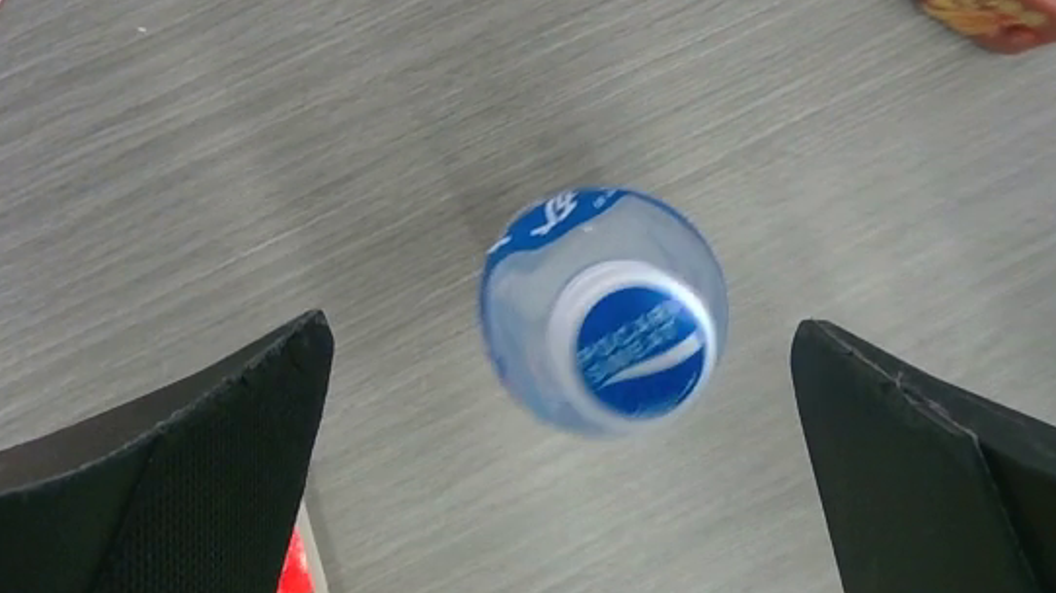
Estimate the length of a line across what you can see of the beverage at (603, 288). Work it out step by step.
Actual size ≈ 5.8 cm
Endpoints: (603, 188), (603, 434)
Size in the image = 434 - 188 = 246 px
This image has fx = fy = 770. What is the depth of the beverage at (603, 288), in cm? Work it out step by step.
Distance from the camera = focal length × actual size / size in the image = 770 × 5.8 / 246 = 18.2 cm
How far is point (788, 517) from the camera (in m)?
0.358
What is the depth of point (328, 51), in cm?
33.0
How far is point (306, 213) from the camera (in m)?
0.331
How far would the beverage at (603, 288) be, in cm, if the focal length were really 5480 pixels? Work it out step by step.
Distance from the camera = focal length × actual size / size in the image = 5480 × 5.8 / 246 = 129.2 cm
